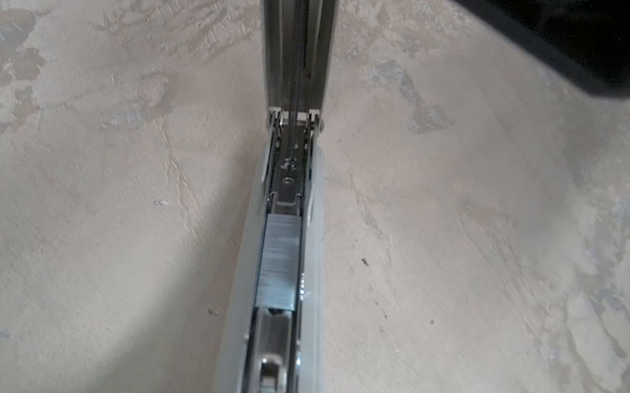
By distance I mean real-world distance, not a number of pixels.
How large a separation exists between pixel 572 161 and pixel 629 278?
2.85 inches

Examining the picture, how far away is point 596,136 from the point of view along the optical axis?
0.284 meters

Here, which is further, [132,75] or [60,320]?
[132,75]

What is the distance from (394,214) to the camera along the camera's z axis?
20.1 centimetres

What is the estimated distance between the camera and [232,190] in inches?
6.93

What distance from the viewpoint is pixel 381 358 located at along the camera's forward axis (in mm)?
164

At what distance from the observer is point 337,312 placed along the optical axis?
0.166m

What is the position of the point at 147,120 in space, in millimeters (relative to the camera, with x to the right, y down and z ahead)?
(-85, -35, 178)

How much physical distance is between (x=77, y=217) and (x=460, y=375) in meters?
0.183

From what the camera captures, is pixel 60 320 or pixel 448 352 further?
pixel 448 352

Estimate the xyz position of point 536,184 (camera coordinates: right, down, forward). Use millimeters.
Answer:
(128, -5, 245)

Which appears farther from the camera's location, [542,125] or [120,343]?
[542,125]

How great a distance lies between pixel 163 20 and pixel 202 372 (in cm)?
18.1

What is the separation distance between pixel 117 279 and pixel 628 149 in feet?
1.081

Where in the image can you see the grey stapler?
[273, 369]

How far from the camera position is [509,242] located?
21.8 centimetres

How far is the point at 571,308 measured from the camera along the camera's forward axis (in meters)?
0.211

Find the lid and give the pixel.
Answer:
(299,16)

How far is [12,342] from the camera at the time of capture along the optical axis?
0.118 m
